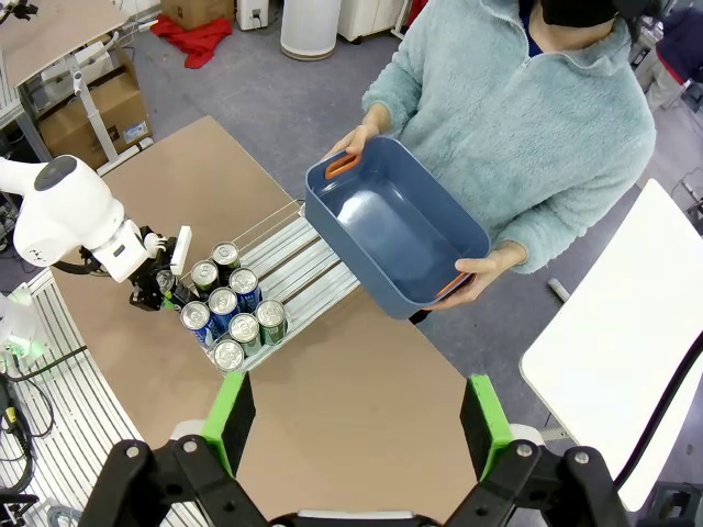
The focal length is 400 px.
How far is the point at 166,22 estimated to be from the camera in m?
2.52

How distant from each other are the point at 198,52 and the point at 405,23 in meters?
1.59

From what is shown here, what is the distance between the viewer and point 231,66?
2370 mm

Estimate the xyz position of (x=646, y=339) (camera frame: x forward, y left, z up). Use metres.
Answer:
(0.940, -0.890, -0.198)

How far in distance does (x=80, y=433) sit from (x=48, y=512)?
0.804 feet

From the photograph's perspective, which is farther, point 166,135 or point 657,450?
point 166,135

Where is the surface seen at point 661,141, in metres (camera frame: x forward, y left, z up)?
(3.062, -3.286, 1.404)

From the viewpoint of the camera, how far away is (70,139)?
1.58m

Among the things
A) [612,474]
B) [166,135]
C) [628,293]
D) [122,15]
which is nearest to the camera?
[612,474]

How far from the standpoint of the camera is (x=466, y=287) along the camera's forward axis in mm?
626

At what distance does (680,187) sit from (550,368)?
3446 millimetres

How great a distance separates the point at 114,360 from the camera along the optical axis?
0.72 meters

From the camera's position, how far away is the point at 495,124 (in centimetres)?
59.7

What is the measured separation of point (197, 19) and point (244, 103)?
39.37 inches

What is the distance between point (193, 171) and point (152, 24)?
2.63m

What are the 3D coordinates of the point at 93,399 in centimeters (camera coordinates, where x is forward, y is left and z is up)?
(78.5, 62.5, -30.5)

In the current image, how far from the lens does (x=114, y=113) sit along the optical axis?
1.72 m

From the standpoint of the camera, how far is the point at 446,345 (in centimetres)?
180.2

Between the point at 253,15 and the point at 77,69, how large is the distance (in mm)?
1700

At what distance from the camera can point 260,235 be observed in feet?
2.92

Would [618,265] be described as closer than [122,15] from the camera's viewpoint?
Yes

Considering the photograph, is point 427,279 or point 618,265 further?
point 618,265

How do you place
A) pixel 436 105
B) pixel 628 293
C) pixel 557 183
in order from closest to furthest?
pixel 557 183, pixel 436 105, pixel 628 293
